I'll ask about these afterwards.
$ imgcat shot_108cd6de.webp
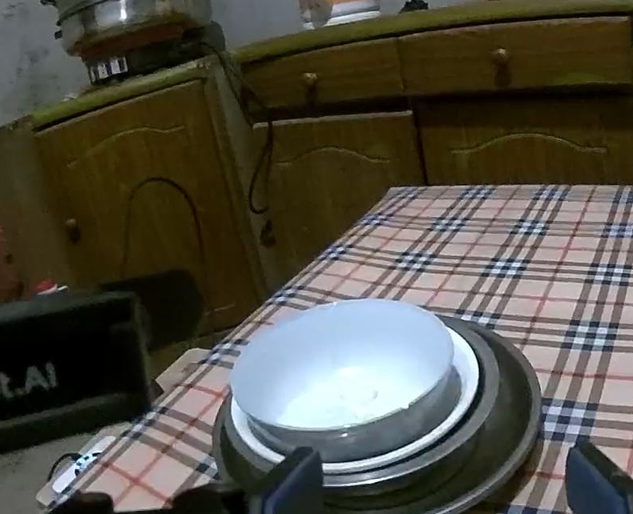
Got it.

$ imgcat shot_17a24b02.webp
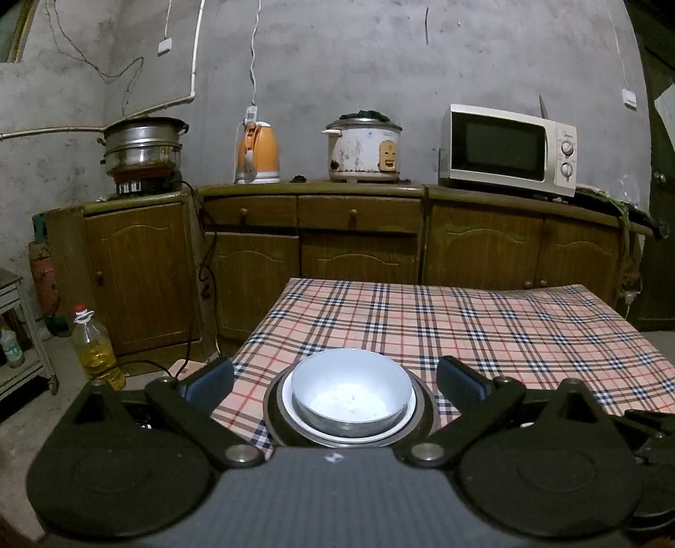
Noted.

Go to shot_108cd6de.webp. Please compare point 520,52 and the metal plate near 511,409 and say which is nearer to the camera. The metal plate near 511,409
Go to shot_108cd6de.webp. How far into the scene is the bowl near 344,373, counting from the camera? 394 millimetres
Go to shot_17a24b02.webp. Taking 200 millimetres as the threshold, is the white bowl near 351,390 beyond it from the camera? Yes
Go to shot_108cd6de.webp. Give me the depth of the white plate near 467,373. 337 millimetres
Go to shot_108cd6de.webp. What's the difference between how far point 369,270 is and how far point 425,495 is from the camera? 326 millimetres
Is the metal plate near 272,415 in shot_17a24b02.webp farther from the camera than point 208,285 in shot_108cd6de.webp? No
